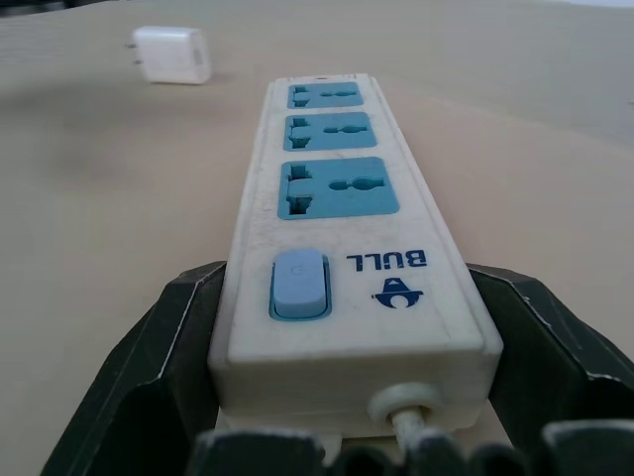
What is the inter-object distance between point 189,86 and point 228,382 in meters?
0.259

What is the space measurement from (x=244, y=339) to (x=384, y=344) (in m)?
0.026

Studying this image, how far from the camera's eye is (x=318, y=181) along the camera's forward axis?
113mm

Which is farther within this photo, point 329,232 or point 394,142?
point 394,142

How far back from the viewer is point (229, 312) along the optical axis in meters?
0.077

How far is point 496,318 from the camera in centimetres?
7.4

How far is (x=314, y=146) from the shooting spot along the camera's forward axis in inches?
5.14

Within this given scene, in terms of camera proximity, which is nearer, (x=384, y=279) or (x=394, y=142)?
(x=384, y=279)

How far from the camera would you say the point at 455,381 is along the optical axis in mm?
70

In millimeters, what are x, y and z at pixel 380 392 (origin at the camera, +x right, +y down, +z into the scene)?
(13, 28, 72)

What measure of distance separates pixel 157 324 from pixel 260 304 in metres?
0.020

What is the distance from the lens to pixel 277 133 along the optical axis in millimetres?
143

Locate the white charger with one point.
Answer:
[170,56]

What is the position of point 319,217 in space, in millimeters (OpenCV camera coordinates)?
(2, -5, 99)

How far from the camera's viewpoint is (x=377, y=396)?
0.072 m

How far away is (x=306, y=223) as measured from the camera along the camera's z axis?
98 mm

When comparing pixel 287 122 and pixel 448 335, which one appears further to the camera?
pixel 287 122

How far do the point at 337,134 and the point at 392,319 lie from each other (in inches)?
3.31
